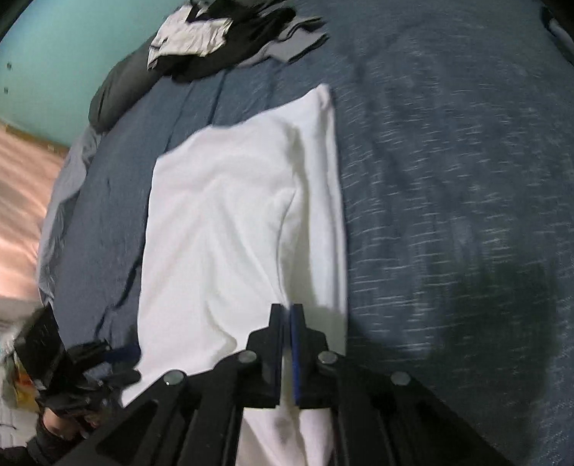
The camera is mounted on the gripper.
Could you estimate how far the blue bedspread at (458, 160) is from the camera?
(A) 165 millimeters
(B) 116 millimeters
(B)
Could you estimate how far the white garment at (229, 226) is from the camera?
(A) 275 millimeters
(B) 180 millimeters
(B)
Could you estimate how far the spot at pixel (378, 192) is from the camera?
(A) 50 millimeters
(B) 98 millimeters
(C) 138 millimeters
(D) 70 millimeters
(C)
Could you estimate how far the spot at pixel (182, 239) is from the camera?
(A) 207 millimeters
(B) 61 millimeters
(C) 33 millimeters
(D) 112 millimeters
(A)
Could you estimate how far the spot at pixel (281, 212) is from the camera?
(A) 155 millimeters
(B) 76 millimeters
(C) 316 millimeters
(A)
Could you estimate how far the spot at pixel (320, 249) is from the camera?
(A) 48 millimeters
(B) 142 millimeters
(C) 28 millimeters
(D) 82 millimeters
(B)
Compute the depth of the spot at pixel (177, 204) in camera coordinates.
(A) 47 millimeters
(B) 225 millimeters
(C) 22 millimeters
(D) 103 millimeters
(B)
